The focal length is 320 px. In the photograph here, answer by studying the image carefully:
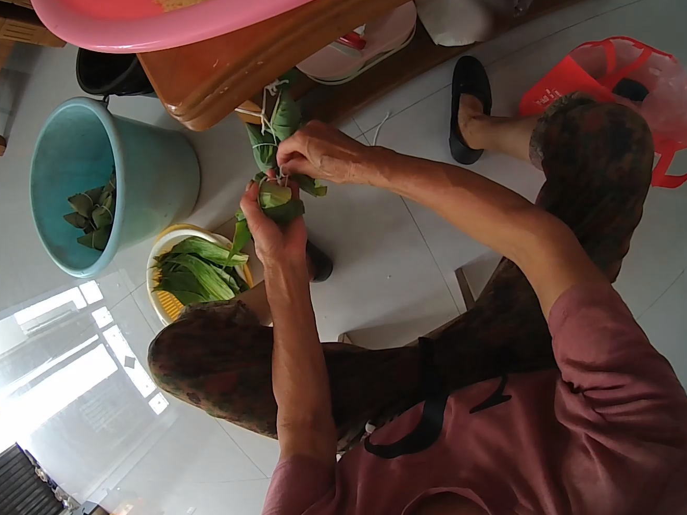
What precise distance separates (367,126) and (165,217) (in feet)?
1.546

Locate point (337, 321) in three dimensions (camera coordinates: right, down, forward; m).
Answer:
(-0.012, 0.150, 0.743)

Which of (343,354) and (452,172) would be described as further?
(343,354)

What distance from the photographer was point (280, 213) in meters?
0.380

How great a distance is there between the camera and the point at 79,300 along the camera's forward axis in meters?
3.554

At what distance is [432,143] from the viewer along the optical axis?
61.4cm

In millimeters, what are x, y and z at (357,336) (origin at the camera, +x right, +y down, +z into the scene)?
(35, 186, 747)

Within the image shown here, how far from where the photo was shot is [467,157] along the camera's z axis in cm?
58.2

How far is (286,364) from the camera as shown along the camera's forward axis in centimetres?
35.3

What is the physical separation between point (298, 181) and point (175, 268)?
0.478 m

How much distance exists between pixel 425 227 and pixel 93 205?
0.715 meters

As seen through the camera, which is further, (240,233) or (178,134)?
(178,134)

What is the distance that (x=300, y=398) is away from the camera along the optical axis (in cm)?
34.1

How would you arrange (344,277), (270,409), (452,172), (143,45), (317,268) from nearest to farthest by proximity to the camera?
(143,45), (452,172), (270,409), (317,268), (344,277)

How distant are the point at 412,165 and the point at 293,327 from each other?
22.0cm

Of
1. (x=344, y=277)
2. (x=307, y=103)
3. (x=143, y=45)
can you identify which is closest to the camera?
(x=143, y=45)

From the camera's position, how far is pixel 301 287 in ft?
1.232

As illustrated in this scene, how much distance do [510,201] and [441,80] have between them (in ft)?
1.440

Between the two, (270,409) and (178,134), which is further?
(178,134)

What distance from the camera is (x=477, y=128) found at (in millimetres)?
503

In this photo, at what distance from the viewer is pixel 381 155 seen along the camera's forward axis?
32.4cm

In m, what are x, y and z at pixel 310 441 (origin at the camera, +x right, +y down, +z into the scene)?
(-0.030, 0.200, 0.308)

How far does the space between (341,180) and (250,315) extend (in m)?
0.240
